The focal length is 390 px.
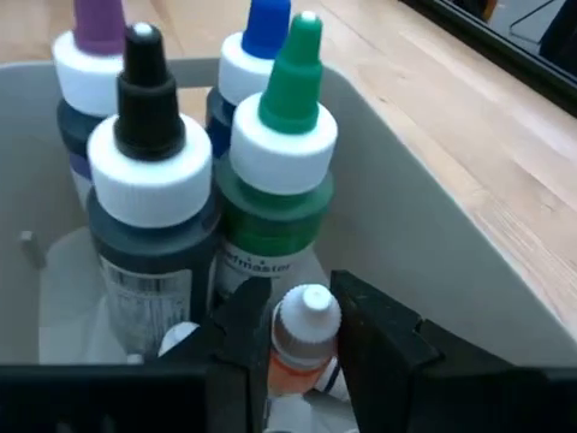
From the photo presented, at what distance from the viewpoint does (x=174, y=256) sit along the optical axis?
3.68 inches

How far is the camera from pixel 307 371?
9.6 centimetres

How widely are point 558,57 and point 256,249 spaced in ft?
9.995

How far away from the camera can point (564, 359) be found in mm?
93

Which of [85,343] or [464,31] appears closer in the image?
[85,343]

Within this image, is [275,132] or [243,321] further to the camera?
[275,132]

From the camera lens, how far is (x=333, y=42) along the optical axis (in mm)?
374

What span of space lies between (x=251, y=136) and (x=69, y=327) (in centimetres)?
11.2

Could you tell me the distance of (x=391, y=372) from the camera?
0.068m

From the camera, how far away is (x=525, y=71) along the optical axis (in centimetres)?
39.0

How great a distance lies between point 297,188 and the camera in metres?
0.103

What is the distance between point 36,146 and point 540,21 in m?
3.960

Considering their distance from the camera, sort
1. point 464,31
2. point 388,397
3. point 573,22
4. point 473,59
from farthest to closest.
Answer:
point 573,22 → point 464,31 → point 473,59 → point 388,397

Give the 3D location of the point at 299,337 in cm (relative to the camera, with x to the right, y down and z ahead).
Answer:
(0.2, 2.7, 8.8)

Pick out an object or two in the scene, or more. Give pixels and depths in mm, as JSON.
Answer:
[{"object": "small orange food coloring bottle", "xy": [301, 337], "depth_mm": 88}]

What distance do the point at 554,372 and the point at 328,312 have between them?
0.055 m

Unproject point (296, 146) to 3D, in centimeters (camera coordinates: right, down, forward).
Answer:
(0.2, -1.7, 9.6)

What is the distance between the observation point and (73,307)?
152mm
